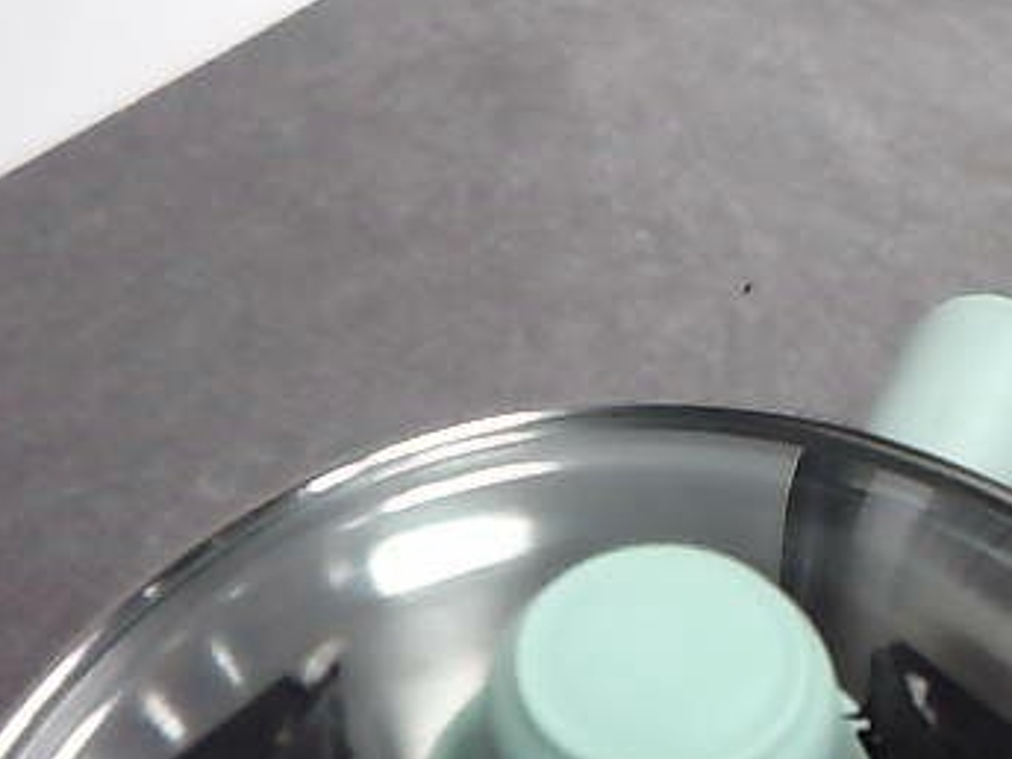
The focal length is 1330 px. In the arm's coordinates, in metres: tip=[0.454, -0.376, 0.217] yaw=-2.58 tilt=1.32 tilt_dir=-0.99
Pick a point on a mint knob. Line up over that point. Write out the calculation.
Mint knob: at (660, 710)
Going straight down, the gripper lands at: (621, 693)
Gap right in the picture ≈ 0.005 m
Gap up in the picture ≈ -0.009 m
Picture right, in the arm's axes = (cos(yaw), sin(yaw)) = (cos(-2.58), sin(-2.58)) = (-0.846, -0.533)
Picture up, in the arm's axes = (-sin(yaw), cos(yaw)) = (0.533, -0.846)
Move = gap right * picture right + gap up * picture up = 0.005 * (-0.846, -0.533) + (-0.009) * (0.533, -0.846) = (-0.009, 0.005) m
Goal = tip + move = (0.454, -0.376) + (-0.009, 0.005) = (0.445, -0.371) m
Length of the move = sqrt((-0.009)^2 + 0.005^2) = 0.010 m
Already lined up (within 0.02 m)? 0.010 < 0.02, so yes
